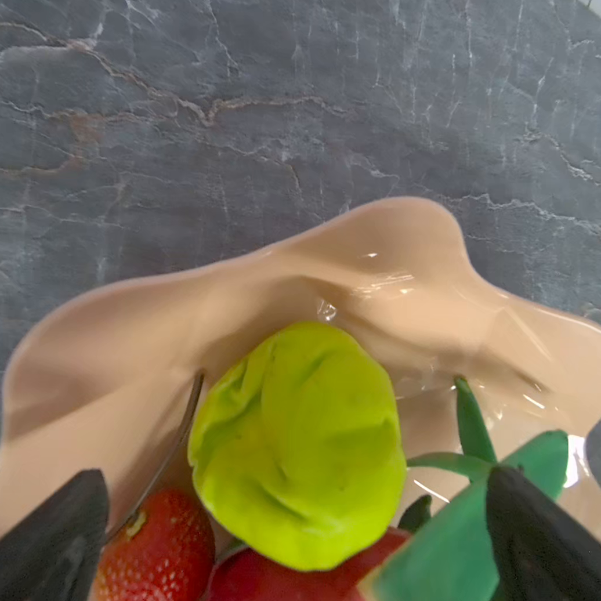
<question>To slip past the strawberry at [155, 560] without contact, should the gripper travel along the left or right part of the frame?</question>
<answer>right</answer>
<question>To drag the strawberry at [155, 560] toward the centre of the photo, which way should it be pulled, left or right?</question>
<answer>right</answer>
